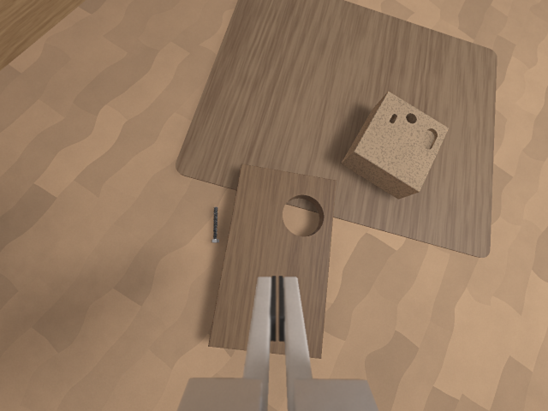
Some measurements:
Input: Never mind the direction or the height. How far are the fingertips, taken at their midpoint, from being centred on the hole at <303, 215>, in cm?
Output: 5.8 centimeters.
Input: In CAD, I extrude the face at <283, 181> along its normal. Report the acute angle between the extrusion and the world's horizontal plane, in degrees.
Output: 90°.
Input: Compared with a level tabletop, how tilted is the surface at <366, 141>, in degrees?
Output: 1°.
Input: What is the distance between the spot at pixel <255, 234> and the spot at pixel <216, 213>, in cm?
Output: 4.2 centimeters.
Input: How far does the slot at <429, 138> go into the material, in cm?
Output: 0.4 centimeters.
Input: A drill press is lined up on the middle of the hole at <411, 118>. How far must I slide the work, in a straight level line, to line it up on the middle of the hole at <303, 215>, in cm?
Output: 14.0 centimeters.
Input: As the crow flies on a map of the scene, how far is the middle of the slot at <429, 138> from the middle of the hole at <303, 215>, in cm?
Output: 14.1 centimeters.
